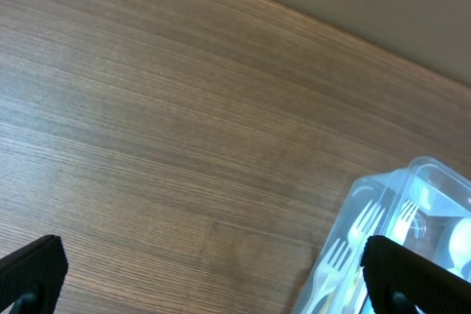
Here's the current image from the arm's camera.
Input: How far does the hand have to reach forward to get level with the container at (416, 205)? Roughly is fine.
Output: Around 9in forward.
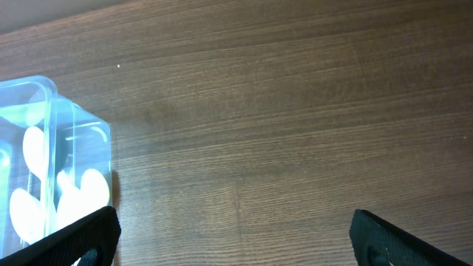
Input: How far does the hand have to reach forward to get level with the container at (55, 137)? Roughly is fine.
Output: Around 7in forward.
